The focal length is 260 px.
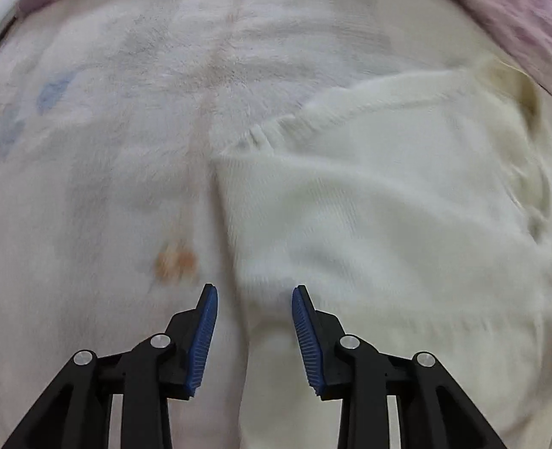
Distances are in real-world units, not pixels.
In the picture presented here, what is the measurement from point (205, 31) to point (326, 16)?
0.393ft

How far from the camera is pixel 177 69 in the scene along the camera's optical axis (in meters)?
0.19

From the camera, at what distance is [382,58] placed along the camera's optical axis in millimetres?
187

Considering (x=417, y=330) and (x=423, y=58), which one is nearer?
(x=417, y=330)

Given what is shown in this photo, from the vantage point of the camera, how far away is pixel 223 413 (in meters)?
0.14

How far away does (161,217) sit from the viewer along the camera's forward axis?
0.535 ft

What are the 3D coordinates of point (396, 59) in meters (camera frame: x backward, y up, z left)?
(-0.187, 0.149, -0.114)

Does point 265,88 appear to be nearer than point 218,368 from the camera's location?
No

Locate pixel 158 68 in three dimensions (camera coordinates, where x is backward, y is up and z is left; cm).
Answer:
(-18.7, 14.0, 10.2)

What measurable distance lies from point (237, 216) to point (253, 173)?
0.03 metres

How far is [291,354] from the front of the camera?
14.3 centimetres

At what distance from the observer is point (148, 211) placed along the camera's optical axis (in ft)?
0.54

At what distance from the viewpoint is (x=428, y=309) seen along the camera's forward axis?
152 millimetres

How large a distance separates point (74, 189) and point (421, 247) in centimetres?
26.9

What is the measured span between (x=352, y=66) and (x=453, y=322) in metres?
0.21

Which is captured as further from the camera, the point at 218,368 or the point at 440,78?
the point at 440,78

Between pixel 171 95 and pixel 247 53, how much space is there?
2.86 inches

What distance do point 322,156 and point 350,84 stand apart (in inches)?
2.82

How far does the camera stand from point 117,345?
0.473 feet

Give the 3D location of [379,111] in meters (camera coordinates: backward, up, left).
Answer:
(-0.173, 0.084, -0.079)

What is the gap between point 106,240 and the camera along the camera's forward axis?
0.16 m
